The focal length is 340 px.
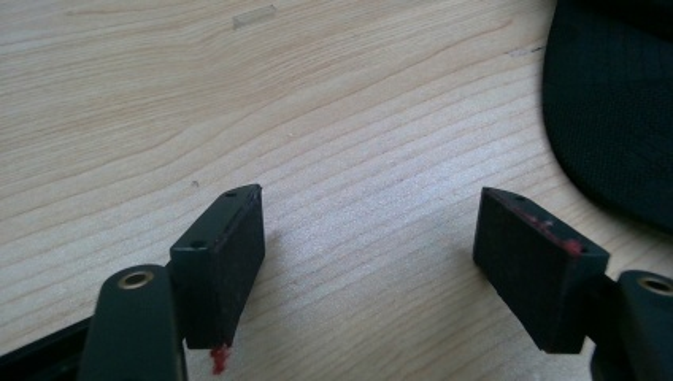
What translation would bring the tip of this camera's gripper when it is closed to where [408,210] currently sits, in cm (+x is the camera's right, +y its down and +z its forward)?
(1.4, 0.0, 0.1)

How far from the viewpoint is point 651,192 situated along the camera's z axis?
11.2 centimetres

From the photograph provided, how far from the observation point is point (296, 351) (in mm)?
93

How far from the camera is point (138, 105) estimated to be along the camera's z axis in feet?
0.443

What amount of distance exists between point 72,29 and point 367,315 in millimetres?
181

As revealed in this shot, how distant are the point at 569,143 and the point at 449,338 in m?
0.085

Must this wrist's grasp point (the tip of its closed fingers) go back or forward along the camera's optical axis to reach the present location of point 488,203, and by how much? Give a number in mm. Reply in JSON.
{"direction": "back", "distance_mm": 28}

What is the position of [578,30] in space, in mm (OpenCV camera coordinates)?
(109, -71, 153)

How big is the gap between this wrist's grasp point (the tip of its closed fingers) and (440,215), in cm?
2.4

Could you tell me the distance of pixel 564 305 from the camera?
63 mm

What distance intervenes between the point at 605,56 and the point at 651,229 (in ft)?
0.252

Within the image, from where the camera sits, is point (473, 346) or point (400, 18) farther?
point (400, 18)

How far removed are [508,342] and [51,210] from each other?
14.7 centimetres

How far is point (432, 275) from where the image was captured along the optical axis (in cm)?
10.3

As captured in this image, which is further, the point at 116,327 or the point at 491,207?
the point at 491,207

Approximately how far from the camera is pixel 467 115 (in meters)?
0.134

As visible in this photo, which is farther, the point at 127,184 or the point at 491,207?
the point at 127,184

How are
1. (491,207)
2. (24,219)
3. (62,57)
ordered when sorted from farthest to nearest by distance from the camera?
1. (62,57)
2. (24,219)
3. (491,207)

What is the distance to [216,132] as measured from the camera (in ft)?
0.423

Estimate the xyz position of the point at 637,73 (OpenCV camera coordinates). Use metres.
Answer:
(0.121, -0.047, 0.137)

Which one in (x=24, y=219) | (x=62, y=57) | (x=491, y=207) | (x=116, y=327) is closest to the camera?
(x=116, y=327)

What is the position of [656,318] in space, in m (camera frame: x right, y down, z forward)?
(0.049, 0.019, 0.052)

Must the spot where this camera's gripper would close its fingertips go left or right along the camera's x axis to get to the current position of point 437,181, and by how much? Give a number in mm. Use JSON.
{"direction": "right", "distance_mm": 25}

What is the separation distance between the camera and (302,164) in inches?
4.81

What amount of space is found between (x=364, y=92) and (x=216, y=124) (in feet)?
0.194

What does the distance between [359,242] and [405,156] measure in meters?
0.037

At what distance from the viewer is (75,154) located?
0.123 metres
